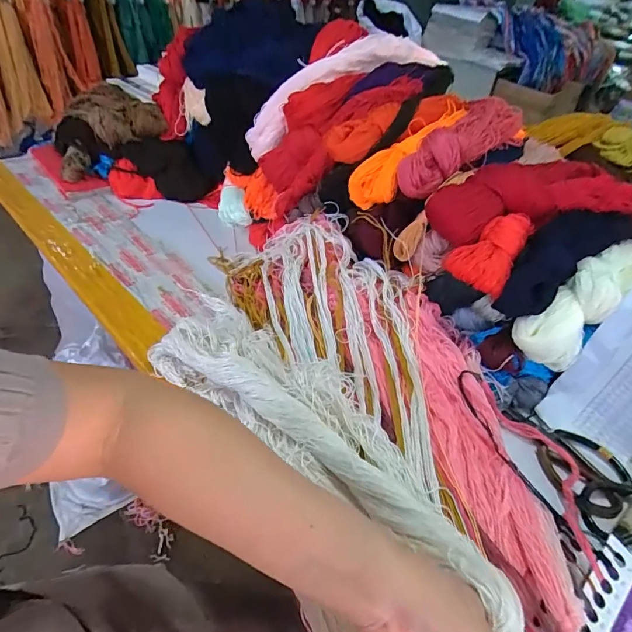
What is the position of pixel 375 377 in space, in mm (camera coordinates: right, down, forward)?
(77, 79, 534)

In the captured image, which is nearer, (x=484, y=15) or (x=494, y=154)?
(x=494, y=154)

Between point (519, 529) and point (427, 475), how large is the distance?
8.9cm

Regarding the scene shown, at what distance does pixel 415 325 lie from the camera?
586 mm

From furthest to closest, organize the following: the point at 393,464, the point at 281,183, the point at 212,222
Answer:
the point at 212,222
the point at 281,183
the point at 393,464

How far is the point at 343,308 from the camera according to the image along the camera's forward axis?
0.61 meters

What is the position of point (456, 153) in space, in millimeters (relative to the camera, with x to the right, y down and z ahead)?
(202, -234, 597)

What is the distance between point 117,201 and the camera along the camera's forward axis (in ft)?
3.01

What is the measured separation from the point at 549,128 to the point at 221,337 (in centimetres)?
84.7

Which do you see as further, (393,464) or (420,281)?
(420,281)

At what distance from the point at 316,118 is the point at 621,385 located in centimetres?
62.1

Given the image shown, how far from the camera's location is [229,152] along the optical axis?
1000 millimetres

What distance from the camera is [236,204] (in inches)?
35.46

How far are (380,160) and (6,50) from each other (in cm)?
228.7

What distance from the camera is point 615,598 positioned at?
325 millimetres

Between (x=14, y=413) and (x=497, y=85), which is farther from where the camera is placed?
(x=497, y=85)

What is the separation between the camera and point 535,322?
0.53 m

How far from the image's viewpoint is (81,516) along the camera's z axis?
0.99 metres

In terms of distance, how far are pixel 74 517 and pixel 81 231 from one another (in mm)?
678

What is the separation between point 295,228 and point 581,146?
67.3 cm

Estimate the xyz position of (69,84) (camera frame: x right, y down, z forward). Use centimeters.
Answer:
(-131.9, -123.7, 222.6)

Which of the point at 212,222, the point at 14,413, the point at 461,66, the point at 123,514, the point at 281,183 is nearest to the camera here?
the point at 14,413

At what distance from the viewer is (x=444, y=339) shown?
1.903ft
